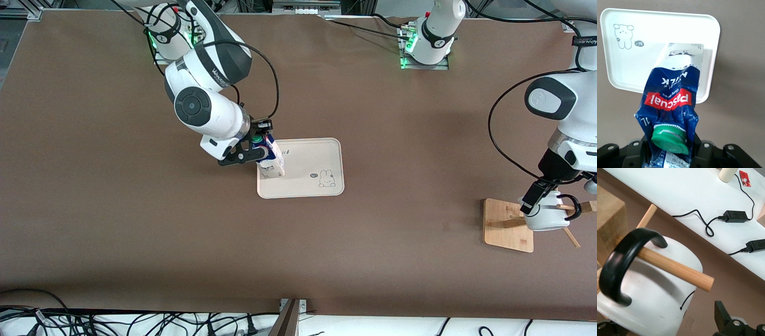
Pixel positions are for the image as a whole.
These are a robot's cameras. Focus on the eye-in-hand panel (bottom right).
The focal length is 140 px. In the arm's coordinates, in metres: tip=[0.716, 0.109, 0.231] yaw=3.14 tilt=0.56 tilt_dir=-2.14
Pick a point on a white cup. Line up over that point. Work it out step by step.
White cup: pixel (655, 300)
Going straight down, the gripper lands at: (675, 304)
Error right in the image ≈ -0.030 m
Error up in the image ≈ 0.003 m
Image right, in the arm's axes = (cos(yaw), sin(yaw)) = (cos(3.14), sin(3.14)) = (-1.000, 0.002)
Image up, in the arm's axes = (-sin(yaw), cos(yaw)) = (-0.002, -1.000)
Move = error right · image right + error up · image up = -0.030 · (-1.000, 0.002) + 0.003 · (-0.002, -1.000) = (0.030, -0.003) m
Target = tip + move = (0.716, 0.109) + (0.030, -0.003) = (0.746, 0.106) m
Length of the move = √(0.030² + (-0.003)²) = 0.030 m
Lined up to begin with (within 0.02 m)? 0.030 ≥ 0.02, so no
